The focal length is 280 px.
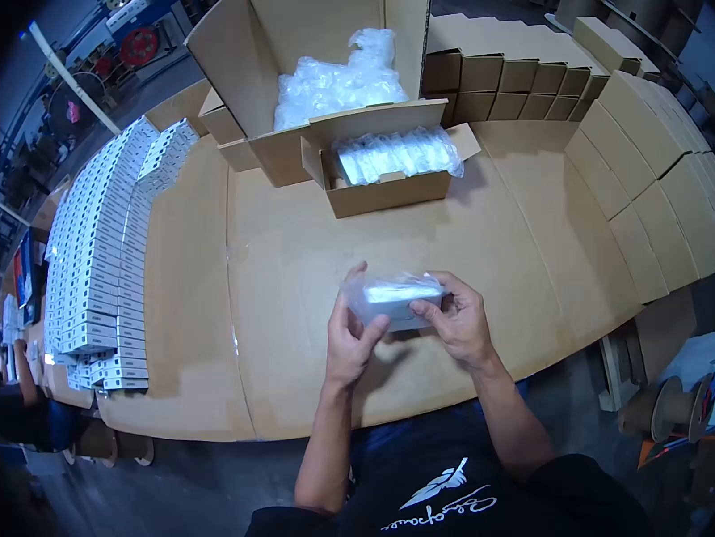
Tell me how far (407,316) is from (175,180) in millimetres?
692

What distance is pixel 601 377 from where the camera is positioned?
92.0cm

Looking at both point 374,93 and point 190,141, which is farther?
point 190,141

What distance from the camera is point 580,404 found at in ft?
3.133

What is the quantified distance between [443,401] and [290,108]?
635 mm

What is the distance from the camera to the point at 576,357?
957 millimetres

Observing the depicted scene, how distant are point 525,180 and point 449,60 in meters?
0.305

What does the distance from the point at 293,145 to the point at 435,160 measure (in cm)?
23.6

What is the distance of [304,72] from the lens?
1.712 ft

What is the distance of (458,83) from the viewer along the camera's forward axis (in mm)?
435

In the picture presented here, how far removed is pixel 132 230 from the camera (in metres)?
0.518

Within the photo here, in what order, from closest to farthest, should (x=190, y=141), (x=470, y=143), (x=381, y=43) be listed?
(x=470, y=143) → (x=381, y=43) → (x=190, y=141)

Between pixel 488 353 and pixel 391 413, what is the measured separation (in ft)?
0.632

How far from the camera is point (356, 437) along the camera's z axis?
0.441 meters

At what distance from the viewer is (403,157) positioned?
423mm

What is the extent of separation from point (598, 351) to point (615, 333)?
13.3 cm

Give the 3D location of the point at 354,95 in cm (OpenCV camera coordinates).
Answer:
(-1.3, -36.6, 50.2)

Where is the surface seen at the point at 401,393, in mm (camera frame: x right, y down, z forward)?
(67, 197, 400)

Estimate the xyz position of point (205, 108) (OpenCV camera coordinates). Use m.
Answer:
(-0.301, -0.308, 0.410)

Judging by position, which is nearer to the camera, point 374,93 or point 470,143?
point 470,143

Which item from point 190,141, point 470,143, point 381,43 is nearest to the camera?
point 470,143

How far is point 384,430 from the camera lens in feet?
1.442

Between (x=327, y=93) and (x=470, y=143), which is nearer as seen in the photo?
(x=470, y=143)
